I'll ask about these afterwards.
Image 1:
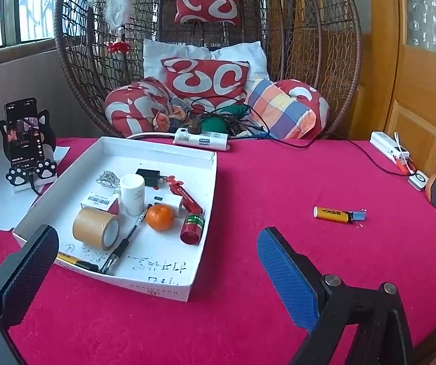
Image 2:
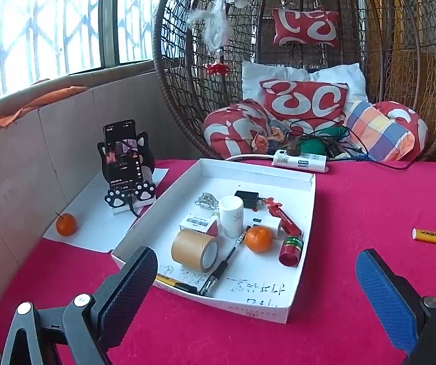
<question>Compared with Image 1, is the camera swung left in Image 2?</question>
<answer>yes</answer>
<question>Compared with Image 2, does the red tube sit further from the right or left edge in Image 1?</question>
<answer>right</answer>
